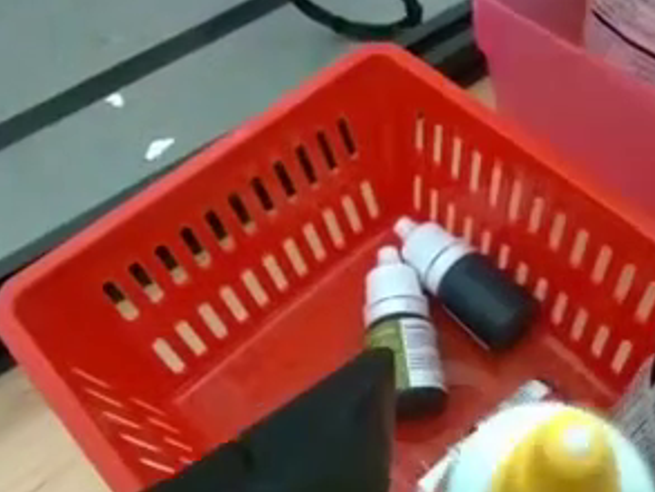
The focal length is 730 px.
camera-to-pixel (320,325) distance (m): 0.209
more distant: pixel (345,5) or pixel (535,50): pixel (345,5)
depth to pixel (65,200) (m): 1.414
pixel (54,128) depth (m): 1.521
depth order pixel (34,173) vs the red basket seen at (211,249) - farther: pixel (34,173)
